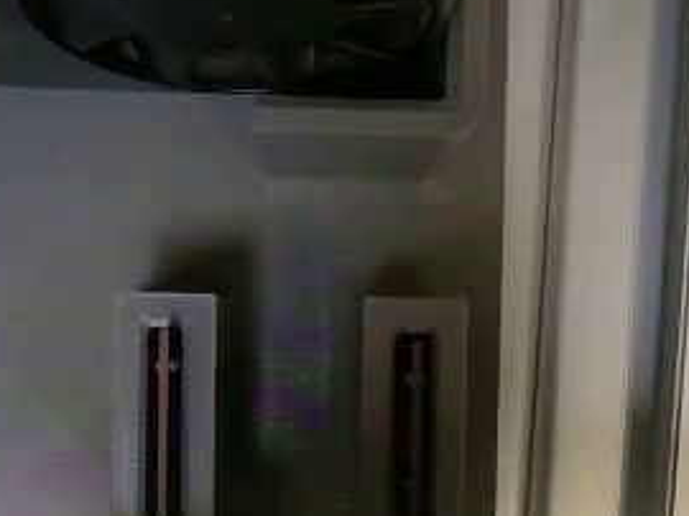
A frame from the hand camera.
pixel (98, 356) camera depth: 0.16 m
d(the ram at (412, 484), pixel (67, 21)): 0.08 m
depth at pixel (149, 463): 0.14 m
